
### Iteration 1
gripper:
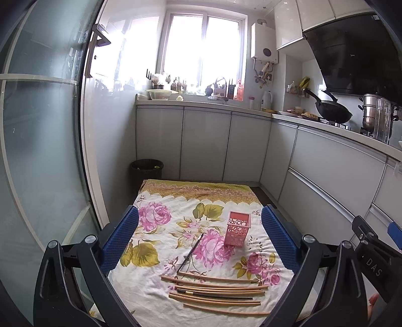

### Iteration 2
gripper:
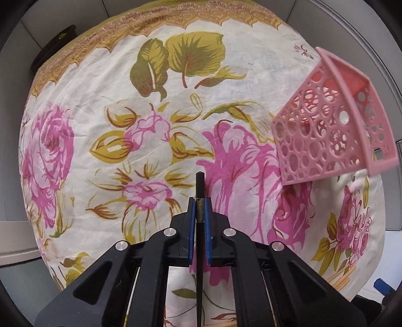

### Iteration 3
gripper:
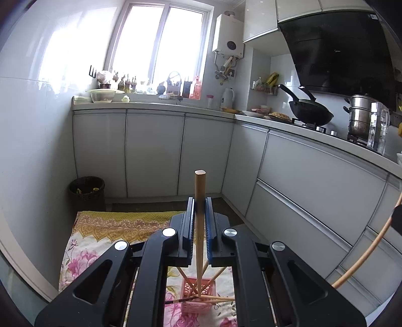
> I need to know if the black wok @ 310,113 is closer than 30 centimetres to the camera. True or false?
False.
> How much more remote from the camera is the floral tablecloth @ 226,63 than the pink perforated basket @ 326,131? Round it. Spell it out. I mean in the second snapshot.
Nine centimetres.
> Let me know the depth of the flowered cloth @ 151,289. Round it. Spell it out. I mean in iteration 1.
Twenty-nine centimetres.
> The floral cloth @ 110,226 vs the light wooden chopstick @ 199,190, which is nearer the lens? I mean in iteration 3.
The light wooden chopstick.
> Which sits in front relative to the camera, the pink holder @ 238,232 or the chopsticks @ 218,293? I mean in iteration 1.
The chopsticks.
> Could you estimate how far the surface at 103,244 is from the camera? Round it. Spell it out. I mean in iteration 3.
Forty centimetres.
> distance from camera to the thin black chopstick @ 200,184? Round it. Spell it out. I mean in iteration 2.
Thirteen centimetres.
